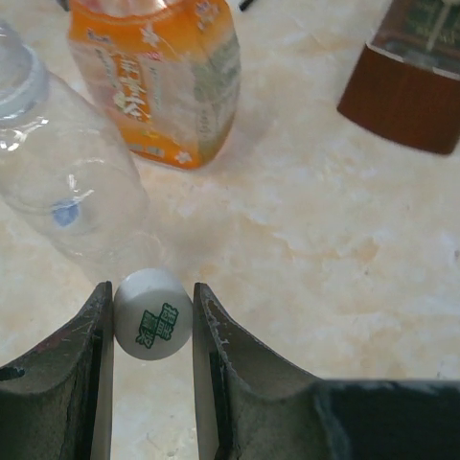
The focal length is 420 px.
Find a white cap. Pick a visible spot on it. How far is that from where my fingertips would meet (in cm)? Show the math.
Where the fingertips would meet: pixel (157, 290), depth ≈ 14.9 cm
White cap: pixel (152, 302), depth ≈ 13.5 cm
Ahead = object depth − fingertip depth = 13.5 − 14.9 = -1.4 cm
Right of the fingertips ≈ -0.1 cm
Down from the fingertips ≈ 0.2 cm
Total distance = √(ahead² + right² + down²) = √((-1.4)² + (-0.1)² + 0.2²) = 1.4 cm
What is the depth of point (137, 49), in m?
0.239
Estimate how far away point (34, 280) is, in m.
0.331
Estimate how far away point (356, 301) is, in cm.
27.7
